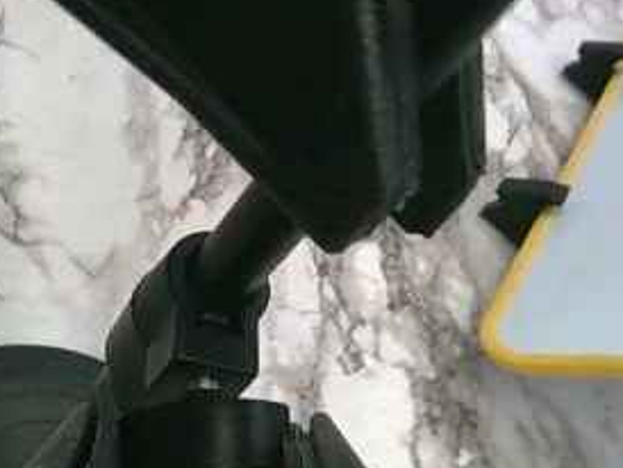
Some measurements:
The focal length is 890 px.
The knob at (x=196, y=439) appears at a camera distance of 133 millimetres.
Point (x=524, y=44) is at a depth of 543 millimetres.
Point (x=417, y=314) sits 379 millimetres from the camera.
